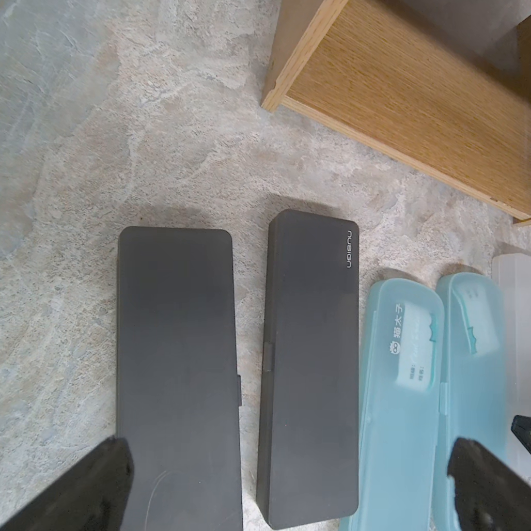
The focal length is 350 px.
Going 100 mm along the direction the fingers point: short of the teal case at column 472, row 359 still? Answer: Yes.
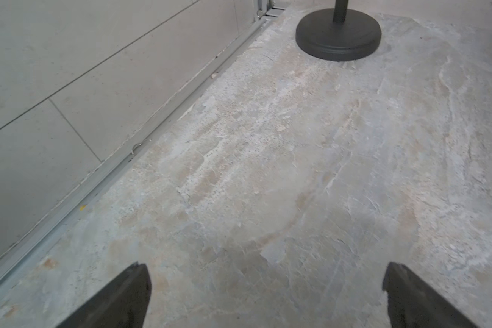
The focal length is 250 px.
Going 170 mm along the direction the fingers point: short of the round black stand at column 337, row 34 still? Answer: Yes.
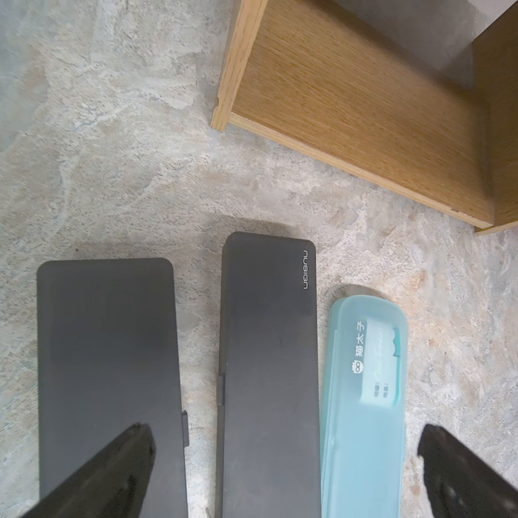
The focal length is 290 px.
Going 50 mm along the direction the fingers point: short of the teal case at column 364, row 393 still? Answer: Yes.
